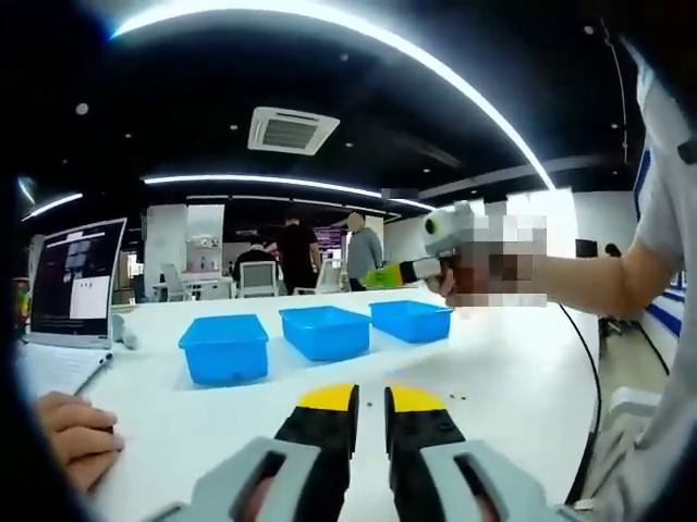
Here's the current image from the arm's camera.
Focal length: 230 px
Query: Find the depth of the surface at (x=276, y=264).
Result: About 263.5 cm.
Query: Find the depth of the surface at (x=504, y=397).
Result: About 19.5 cm.
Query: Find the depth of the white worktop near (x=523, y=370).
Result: About 24.8 cm.
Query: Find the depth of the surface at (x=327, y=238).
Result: About 359.3 cm.
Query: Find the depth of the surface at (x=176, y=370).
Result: About 22.7 cm.
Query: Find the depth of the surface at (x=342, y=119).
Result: About 210.5 cm.
